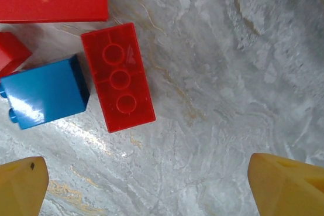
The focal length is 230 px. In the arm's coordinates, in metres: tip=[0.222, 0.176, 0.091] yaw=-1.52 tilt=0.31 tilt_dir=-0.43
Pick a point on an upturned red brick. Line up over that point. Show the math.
Upturned red brick: at (116, 77)
Where the gripper would land: (135, 121)
Gap right in the image ≈ -0.011 m
Gap up in the image ≈ 0.030 m
Image right, in the arm's axes = (cos(yaw), sin(yaw)) = (cos(-1.52), sin(-1.52)) = (0.051, -0.999)
Image up, in the arm's axes = (-sin(yaw), cos(yaw)) = (0.999, 0.051)
Move = gap right × image right + gap up × image up = -0.011 × (0.051, -0.999) + 0.030 × (0.999, 0.051) = (0.029, 0.013) m
Goal = tip + move = (0.222, 0.176) + (0.029, 0.013) = (0.251, 0.189) m
Distance to move = √(0.029² + 0.013²) = 0.032 m
Lined up to begin with (within 0.02 m)? 0.032 ≥ 0.02, so no
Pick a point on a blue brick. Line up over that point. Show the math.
Blue brick: at (45, 92)
Where the gripper would land: (135, 121)
Gap right in the image ≈ -0.050 m
Gap up in the image ≈ 0.025 m
Image right, in the arm's axes = (cos(yaw), sin(yaw)) = (cos(-1.52), sin(-1.52)) = (0.051, -0.999)
Image up, in the arm's axes = (-sin(yaw), cos(yaw)) = (0.999, 0.051)
Move = gap right × image right + gap up × image up = -0.050 × (0.051, -0.999) + 0.025 × (0.999, 0.051) = (0.022, 0.051) m
Goal = tip + move = (0.222, 0.176) + (0.022, 0.051) = (0.244, 0.227) m
Distance to move = √(0.022² + 0.051²) = 0.056 m
Lined up to begin with (within 0.02 m)? 0.056 ≥ 0.02, so no
